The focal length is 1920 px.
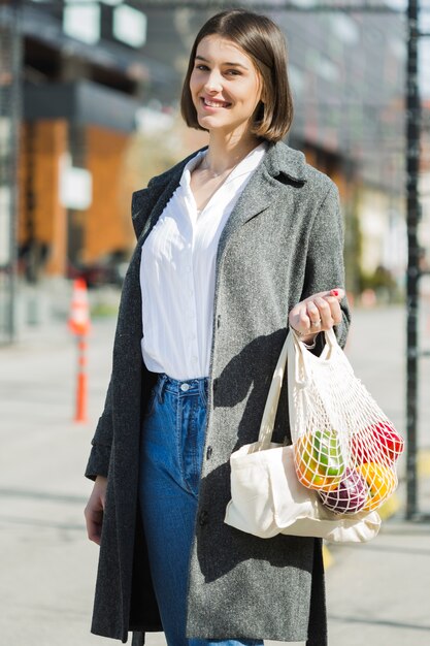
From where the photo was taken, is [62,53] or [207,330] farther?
[62,53]

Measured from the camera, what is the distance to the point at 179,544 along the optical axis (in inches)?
172

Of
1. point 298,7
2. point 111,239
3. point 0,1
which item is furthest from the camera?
point 111,239

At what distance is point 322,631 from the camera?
4.46 metres

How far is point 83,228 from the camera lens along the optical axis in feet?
256

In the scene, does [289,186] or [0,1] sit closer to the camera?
[289,186]

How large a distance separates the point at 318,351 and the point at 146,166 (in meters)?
55.0

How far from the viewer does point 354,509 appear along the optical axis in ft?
13.5

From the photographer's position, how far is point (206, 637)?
13.8 feet

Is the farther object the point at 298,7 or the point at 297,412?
the point at 298,7

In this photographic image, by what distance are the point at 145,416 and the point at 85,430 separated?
12.1 meters

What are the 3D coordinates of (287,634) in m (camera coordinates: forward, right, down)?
(4.28, 0.16, 0.69)

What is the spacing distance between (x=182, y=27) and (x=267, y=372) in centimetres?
7281

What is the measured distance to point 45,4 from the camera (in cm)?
2532

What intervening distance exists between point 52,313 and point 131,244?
84.9 ft

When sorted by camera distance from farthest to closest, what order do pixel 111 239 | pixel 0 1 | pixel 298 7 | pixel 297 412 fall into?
pixel 111 239 > pixel 0 1 > pixel 298 7 > pixel 297 412

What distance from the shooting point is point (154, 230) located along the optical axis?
15.0 ft

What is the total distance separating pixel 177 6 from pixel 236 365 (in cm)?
2289

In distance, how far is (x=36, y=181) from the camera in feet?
232

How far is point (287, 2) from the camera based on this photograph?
88.5 ft

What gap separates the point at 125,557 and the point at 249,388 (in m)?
0.55

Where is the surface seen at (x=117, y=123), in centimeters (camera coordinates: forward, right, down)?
(6788, -347, -706)

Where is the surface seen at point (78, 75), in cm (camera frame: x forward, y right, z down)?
(7256, -515, -935)
